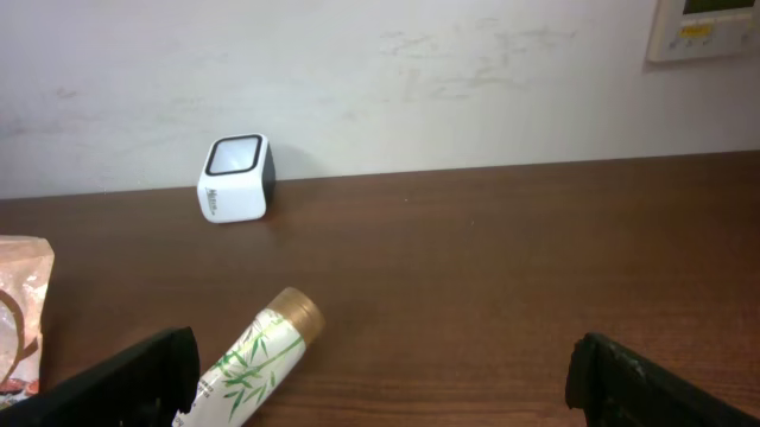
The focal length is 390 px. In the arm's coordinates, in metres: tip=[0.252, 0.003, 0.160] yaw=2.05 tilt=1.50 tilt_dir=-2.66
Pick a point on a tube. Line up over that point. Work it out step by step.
Tube: pixel (239, 383)
Going straight down, the gripper lands: below the image
Gap right in the image ≈ -0.110 m
Gap up in the image ≈ 0.105 m
Image right, in the arm's axes = (cos(yaw), sin(yaw)) = (cos(2.05), sin(2.05)) = (-0.461, 0.887)
Image up, in the arm's axes = (-sin(yaw), cos(yaw)) = (-0.887, -0.461)
Move = gap right × image right + gap up × image up = -0.110 × (-0.461, 0.887) + 0.105 × (-0.887, -0.461) = (-0.042, -0.146) m
Target = tip + move = (0.252, 0.003) + (-0.042, -0.146) = (0.210, -0.143) m
Length of the move = √((-0.042)² + (-0.146)²) = 0.152 m
Lined up before the move (within 0.02 m)? 0.152 ≥ 0.02, so no
